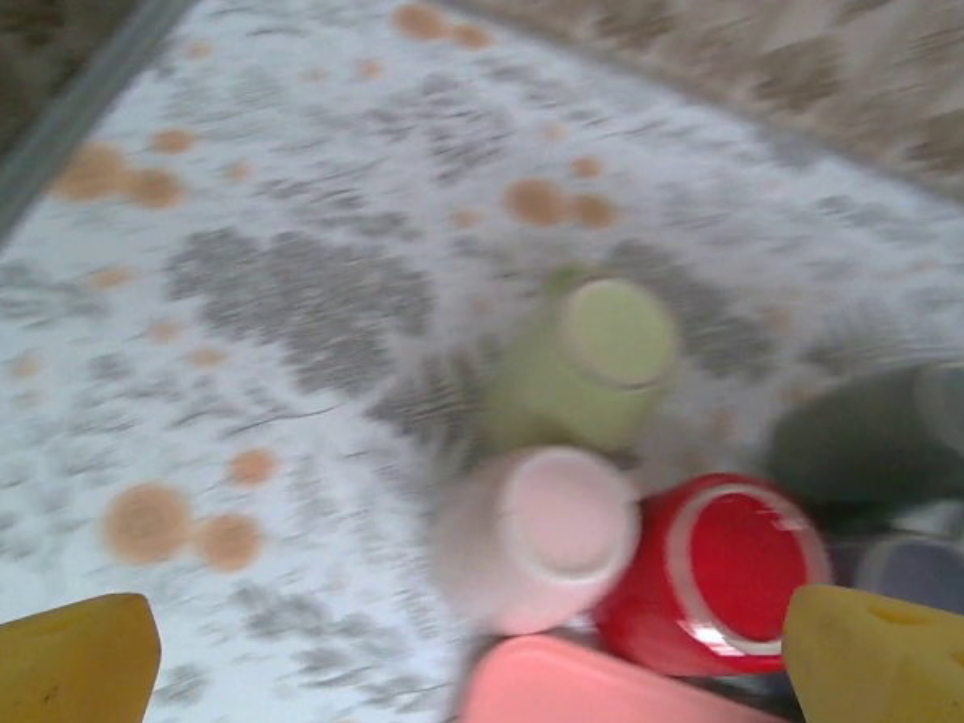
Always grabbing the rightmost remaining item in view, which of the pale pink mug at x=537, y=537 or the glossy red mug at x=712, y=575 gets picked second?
The pale pink mug

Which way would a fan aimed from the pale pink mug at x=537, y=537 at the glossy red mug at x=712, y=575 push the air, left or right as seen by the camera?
Right

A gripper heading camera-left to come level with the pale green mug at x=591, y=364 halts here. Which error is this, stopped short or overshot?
Overshot

